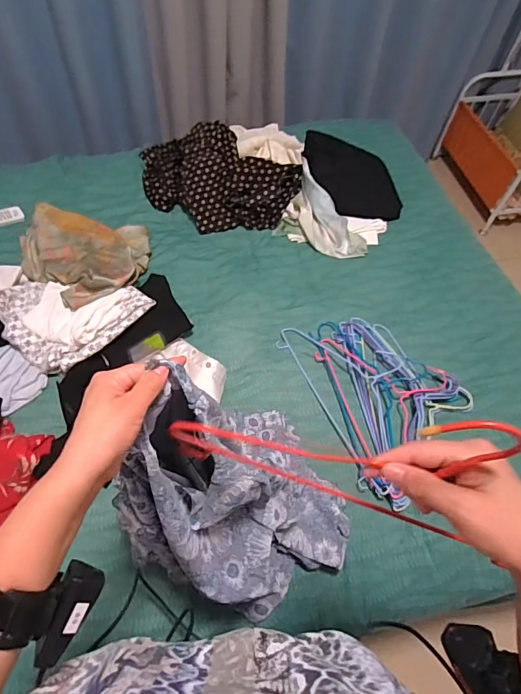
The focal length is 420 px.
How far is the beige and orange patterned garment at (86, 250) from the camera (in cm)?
109.8
